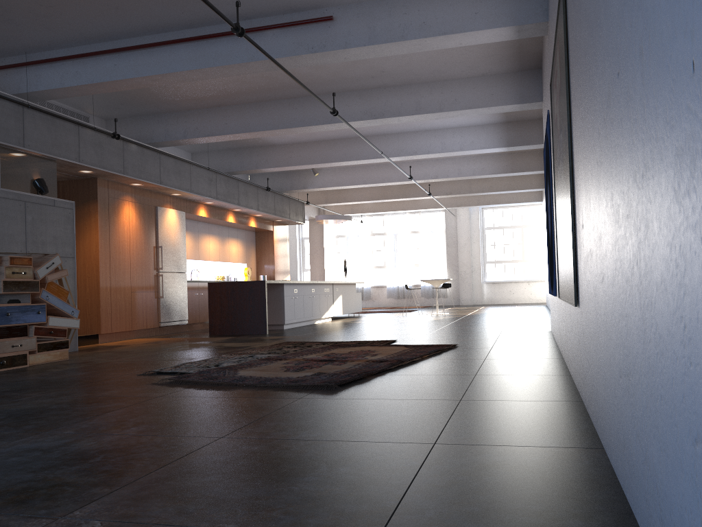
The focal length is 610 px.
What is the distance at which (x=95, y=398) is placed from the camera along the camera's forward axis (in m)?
4.48

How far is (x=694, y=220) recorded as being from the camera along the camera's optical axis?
109cm

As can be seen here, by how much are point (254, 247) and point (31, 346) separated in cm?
1003

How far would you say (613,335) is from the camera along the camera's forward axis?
7.33 ft

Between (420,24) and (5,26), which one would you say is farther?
(5,26)

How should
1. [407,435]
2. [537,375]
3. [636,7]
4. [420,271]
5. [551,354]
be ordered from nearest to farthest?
[636,7], [407,435], [537,375], [551,354], [420,271]

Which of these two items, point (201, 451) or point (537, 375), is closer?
point (201, 451)

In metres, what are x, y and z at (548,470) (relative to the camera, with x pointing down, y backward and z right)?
(0.76, -2.38, 0.67)

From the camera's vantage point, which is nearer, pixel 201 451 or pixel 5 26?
pixel 201 451

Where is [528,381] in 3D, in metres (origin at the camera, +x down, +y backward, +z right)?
(0.79, -4.56, 1.14)

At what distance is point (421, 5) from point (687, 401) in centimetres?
637

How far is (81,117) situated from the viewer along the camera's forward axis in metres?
10.7

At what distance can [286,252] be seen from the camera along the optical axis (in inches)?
693

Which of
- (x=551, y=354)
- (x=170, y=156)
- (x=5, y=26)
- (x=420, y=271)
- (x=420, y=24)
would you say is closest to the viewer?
(x=551, y=354)

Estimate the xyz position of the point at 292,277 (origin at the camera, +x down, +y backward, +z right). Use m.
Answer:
(0.03, -25.13, -3.50)

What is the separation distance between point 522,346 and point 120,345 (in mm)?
6107

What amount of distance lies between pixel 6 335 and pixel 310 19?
4.88 meters

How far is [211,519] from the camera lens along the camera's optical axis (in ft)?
6.50

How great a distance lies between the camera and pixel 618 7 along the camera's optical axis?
5.99ft

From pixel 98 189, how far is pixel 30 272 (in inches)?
131

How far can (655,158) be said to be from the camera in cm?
139

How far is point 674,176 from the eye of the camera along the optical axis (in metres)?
1.22

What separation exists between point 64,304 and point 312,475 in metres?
6.24
